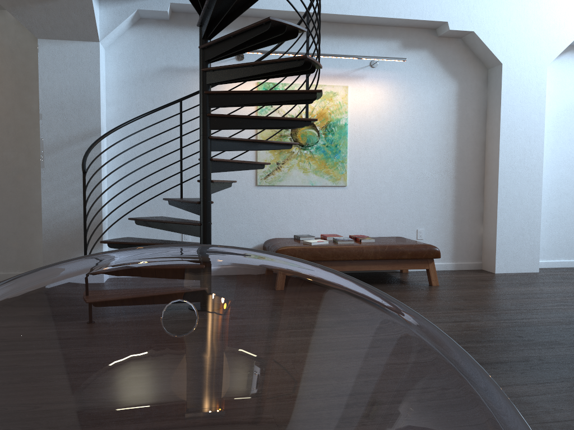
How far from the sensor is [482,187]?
250 inches

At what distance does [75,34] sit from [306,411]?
214 inches

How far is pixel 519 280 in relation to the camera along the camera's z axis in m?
5.70

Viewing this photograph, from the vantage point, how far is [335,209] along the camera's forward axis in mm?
6026

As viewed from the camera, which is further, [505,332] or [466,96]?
[466,96]

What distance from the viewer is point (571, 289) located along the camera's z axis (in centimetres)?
522

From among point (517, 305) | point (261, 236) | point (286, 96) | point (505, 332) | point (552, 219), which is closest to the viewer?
point (505, 332)

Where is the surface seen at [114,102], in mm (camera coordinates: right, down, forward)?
(-1911, -1252, 5510)

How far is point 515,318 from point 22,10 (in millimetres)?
5309

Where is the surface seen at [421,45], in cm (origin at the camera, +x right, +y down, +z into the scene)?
(165, -208, 608)

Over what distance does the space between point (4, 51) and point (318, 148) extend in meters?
3.56

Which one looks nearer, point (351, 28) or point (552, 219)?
point (351, 28)

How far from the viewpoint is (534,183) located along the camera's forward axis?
613 centimetres

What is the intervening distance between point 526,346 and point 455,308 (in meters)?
1.03

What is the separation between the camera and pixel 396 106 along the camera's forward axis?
19.9ft

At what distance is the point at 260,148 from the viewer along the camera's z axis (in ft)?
15.1

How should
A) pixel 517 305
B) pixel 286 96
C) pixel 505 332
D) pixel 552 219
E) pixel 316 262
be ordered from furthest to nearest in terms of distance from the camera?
pixel 552 219
pixel 316 262
pixel 517 305
pixel 286 96
pixel 505 332

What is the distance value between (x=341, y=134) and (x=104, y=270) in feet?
18.4

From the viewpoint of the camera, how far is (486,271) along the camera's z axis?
6.27m

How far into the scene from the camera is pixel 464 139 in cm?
626

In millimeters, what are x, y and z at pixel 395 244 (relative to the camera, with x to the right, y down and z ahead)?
(1158, 314, 5307)

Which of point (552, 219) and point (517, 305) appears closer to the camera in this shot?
point (517, 305)

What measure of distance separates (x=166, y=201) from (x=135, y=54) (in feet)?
5.45
